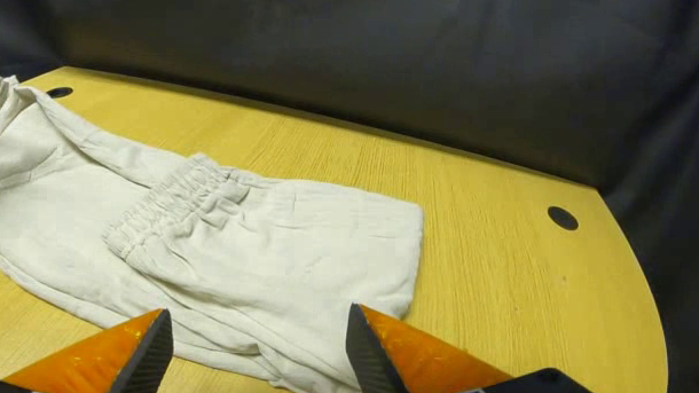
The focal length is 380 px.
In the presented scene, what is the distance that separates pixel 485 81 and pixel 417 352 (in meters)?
0.47

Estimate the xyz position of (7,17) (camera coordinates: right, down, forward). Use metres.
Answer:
(-0.703, -0.431, 0.422)

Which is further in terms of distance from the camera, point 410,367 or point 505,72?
point 505,72

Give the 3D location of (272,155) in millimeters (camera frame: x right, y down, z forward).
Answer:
(-100, -61, 463)

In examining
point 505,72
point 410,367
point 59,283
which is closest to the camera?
point 410,367

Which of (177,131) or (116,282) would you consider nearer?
(116,282)

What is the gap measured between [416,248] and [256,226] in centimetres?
14.2

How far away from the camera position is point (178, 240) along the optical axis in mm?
267

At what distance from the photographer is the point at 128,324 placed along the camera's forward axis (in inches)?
4.68

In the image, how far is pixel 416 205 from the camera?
1.154 feet

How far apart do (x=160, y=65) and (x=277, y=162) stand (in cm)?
34.1

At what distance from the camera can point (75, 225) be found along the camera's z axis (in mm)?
265

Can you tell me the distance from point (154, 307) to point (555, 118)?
57.1 cm

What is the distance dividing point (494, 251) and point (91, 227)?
40.7cm

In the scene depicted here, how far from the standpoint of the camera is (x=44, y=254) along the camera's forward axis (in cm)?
22.7

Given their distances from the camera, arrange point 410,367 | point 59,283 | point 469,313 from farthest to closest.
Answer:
point 469,313 → point 59,283 → point 410,367

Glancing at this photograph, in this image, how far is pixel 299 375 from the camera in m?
0.20

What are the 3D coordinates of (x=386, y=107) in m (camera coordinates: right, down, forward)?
(0.062, -0.154, 0.549)

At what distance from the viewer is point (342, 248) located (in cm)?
30.5

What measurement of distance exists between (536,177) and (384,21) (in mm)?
357

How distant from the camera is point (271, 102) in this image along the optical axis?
0.59m

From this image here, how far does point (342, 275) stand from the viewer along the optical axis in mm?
279

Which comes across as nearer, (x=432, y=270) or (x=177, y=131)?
(x=432, y=270)
